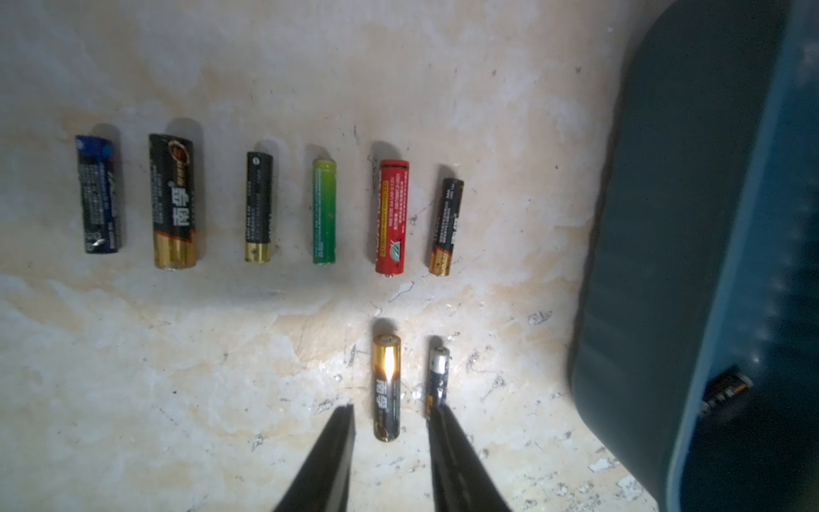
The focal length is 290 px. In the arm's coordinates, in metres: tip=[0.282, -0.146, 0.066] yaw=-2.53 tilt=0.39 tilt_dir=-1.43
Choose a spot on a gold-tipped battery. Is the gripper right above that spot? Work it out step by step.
Gold-tipped battery: pixel (386, 376)
Going straight down, the gripper lands at: (384, 358)
Gap right in the image: about 0.001 m
Gap up in the image: about -0.008 m
Image right, in the arm's axes = (cos(yaw), sin(yaw)) = (cos(-2.53), sin(-2.53)) = (-0.819, -0.574)
Image up, in the arm's axes = (-sin(yaw), cos(yaw)) = (0.574, -0.819)
Move = gap right * image right + gap up * image up = 0.001 * (-0.819, -0.574) + (-0.008) * (0.574, -0.819) = (-0.005, 0.006) m
New position = tip + move = (0.282, -0.146) + (-0.005, 0.006) = (0.277, -0.140) m
Length of the move = sqrt((-0.005)^2 + 0.006^2) = 0.008 m
Lined up (within 0.02 m)? 0.008 < 0.02, so yes
